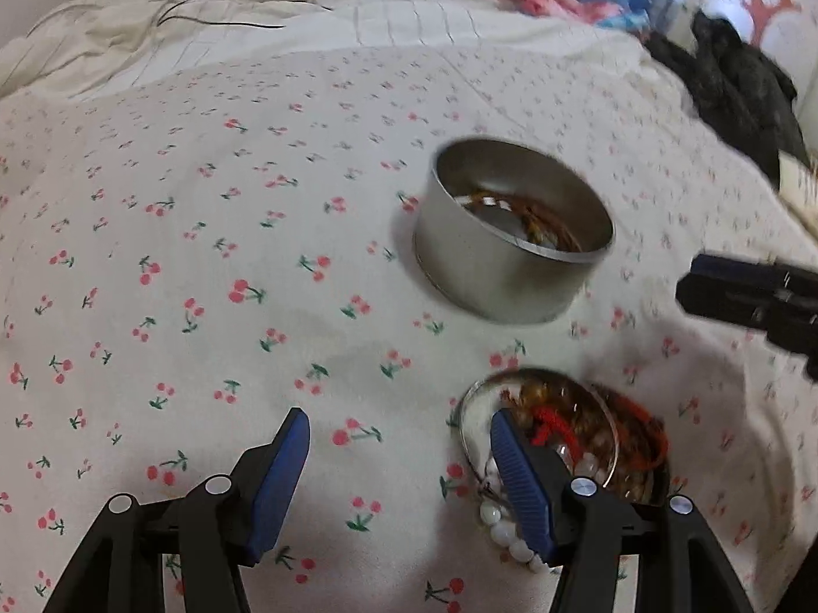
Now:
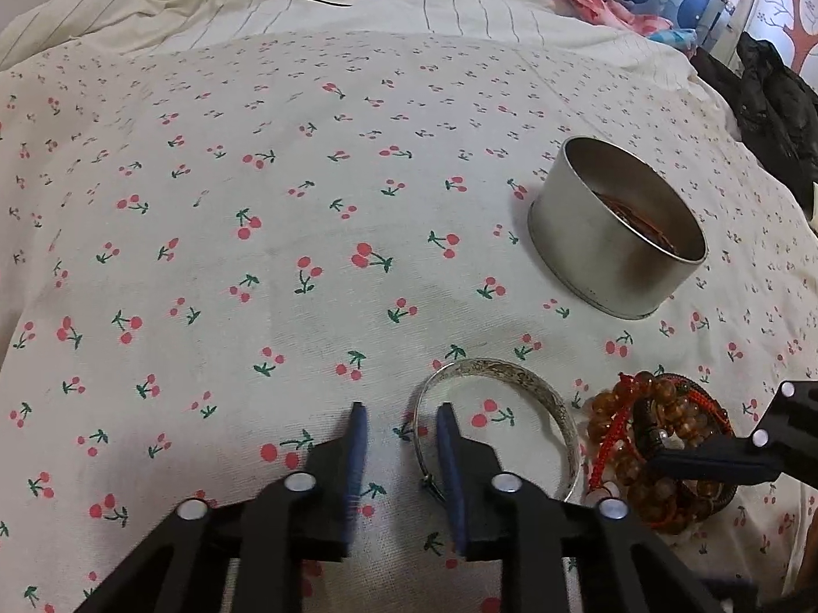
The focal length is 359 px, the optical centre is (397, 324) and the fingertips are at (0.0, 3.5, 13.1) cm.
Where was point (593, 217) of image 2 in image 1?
[461, 224]
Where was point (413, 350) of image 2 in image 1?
[280, 374]
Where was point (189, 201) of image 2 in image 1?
[105, 253]
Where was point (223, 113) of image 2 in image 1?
[138, 161]
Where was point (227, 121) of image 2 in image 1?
[140, 170]
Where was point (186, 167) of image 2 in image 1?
[104, 220]
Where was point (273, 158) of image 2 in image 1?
[172, 204]
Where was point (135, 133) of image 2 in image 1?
[71, 184]
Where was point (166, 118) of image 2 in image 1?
[91, 171]
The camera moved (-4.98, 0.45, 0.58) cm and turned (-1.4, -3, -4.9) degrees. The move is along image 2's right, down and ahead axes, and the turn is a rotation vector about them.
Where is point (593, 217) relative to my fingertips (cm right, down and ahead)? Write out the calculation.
In image 1: (461, 224)
Lens distortion: too large to triangulate
Depth ≈ 13.6 cm
Right of the camera ≈ 8.6 cm
Down from the camera ≈ -4.7 cm
From the fingertips = (right, down, depth) - fingertips = (8.6, -4.7, 13.6) - (0.0, 3.5, 13.1) = (8.6, -8.2, 0.5) cm
Would the fingertips close on that exact spot? no
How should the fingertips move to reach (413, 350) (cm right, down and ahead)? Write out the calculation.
In image 1: (280, 374)
Lens distortion: small
Corrected for the turn = (280, 374) rotated by (1.4, 3, 4.9) degrees = (297, 355)
Disparity in x = 297 - 413 = -116 px
Pixels from centre = 297 - 397 = -100 px
Depth = (focal length * move right - pixels from centre * move ahead) / disparity = (359 * (-4.98) - (-100) * 0.58) / (-116) = (-1787.82 - (-58)) / (-116) = -1729.82 / (-116) = 14.9 cm
Right of the camera = (x - centre x) * depth / focal length = (413 - 397) * 14.9 / 359 = 0.7 cm
Down from the camera = (y - centre y) * depth / focal length = (350 - 324) * 14.9 / 359 = 1.1 cm
From the fingertips = (right, down, depth) - fingertips = (0.7, 1.1, 14.9) - (0.0, 3.5, 13.1) = (0.7, -2.4, 1.8) cm
Would the fingertips close on that exact spot? no
